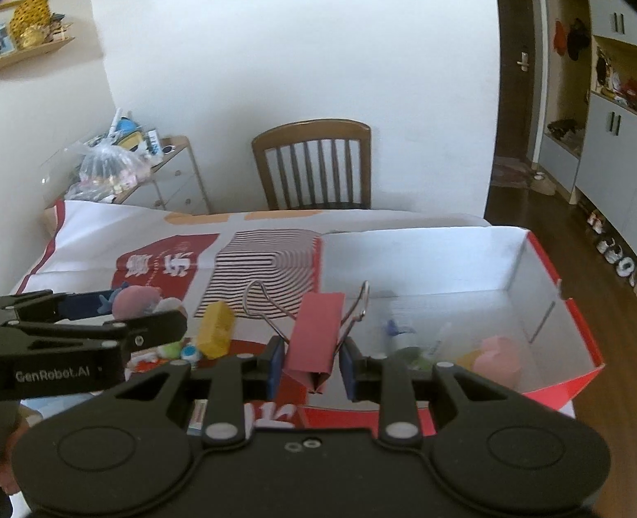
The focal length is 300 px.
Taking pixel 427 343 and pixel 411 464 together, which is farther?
pixel 427 343

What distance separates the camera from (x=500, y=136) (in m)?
2.349

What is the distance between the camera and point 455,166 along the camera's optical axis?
1.149m

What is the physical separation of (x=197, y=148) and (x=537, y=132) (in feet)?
9.167

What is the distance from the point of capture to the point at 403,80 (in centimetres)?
95.9

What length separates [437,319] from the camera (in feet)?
1.228

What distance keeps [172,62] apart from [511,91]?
2688 mm

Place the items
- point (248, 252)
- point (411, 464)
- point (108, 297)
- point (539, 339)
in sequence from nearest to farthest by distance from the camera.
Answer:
1. point (411, 464)
2. point (108, 297)
3. point (539, 339)
4. point (248, 252)

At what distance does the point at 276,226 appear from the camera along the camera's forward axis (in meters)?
0.590

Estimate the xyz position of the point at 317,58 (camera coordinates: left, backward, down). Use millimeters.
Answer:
(2, -945, -730)

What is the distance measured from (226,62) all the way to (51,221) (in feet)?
2.811

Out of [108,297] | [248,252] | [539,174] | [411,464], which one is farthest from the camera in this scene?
[539,174]

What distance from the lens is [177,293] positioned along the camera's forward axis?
472mm

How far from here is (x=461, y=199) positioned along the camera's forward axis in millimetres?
1242

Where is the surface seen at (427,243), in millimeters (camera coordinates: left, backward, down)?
(-133, -359, -19)

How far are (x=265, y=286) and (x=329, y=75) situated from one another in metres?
0.897

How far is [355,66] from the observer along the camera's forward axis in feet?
3.118

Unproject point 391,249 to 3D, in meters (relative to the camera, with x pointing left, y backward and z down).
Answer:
(-0.089, -0.367, -0.012)

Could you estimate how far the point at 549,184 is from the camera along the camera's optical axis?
2.000m

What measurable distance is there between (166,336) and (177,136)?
129.2 centimetres

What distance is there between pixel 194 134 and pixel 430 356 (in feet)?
4.162

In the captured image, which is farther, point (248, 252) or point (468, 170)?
point (468, 170)

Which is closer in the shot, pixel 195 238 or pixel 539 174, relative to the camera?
pixel 195 238
